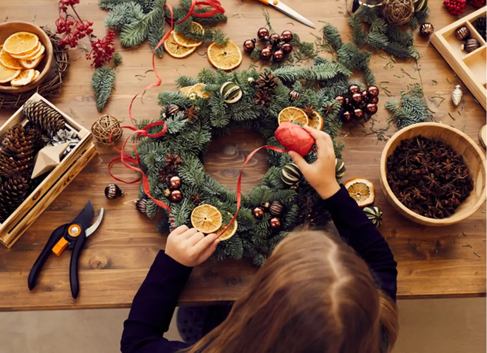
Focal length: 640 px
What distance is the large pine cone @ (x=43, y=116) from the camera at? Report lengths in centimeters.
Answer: approximately 120.2 cm
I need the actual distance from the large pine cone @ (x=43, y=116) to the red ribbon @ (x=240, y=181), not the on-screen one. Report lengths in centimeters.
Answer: approximately 38.9 cm
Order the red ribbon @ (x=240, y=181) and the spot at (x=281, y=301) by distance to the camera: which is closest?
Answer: the spot at (x=281, y=301)
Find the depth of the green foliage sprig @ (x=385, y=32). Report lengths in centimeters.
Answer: approximately 133.2 cm
